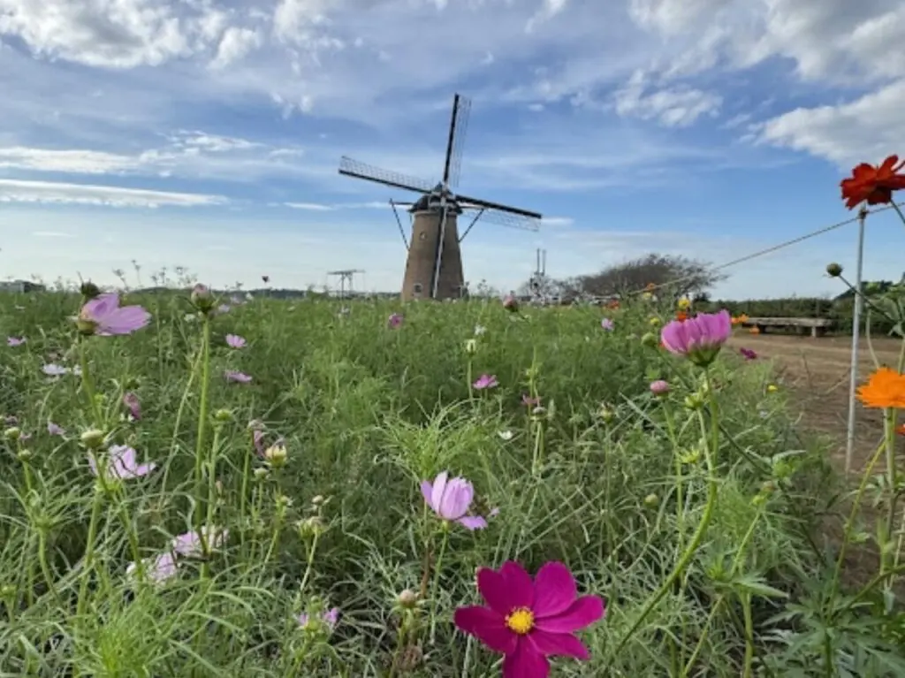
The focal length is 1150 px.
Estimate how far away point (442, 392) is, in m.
3.70
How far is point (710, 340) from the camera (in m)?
2.13
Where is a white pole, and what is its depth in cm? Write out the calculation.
Position in the image: (855, 340)
Opposite edges: (847, 473), (862, 209)
Apparent size = sqrt((862 - 847)^2 + (473 - 209)^2) = 264 px
Actual size ≈ 85.0 cm
Distance = focal length * actual size / apparent size = 1150 * 85.0 / 264 = 370.3 cm
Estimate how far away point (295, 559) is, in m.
2.73
